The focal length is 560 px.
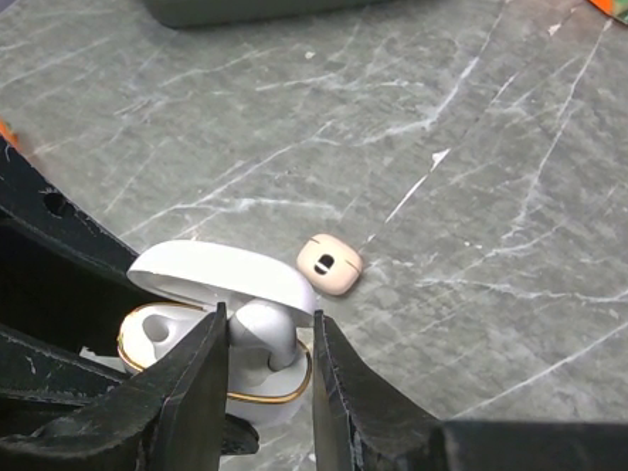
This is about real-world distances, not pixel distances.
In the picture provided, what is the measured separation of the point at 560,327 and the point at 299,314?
392 millimetres

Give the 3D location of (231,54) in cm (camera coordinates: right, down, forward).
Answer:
(-8.8, -19.3, 59.9)

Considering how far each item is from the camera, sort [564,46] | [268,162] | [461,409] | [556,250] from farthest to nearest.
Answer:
1. [564,46]
2. [268,162]
3. [556,250]
4. [461,409]

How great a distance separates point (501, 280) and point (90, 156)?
0.41 m

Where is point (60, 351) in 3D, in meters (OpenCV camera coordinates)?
(-0.065, 0.030, 0.139)

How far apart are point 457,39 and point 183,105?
292mm

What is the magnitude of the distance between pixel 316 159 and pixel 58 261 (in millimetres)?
404

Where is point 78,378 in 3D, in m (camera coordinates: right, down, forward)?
(-0.060, 0.036, 0.137)

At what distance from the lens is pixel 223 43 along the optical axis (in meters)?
0.60

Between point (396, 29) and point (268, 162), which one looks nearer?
point (268, 162)

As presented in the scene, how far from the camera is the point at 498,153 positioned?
538 millimetres

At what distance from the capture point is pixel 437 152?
541 millimetres

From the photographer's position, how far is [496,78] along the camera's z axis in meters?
0.57

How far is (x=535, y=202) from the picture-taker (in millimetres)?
517

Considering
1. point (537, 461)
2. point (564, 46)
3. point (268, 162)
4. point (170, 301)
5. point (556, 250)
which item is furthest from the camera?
point (564, 46)

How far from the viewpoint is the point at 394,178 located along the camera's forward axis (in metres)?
0.53

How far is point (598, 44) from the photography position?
0.58 meters

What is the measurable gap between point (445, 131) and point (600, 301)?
0.679 feet

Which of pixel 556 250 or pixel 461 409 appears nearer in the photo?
pixel 461 409

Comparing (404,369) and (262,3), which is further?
(262,3)

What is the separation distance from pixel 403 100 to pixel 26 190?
46.3 cm

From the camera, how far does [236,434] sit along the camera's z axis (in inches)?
5.97

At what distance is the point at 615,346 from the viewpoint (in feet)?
1.52
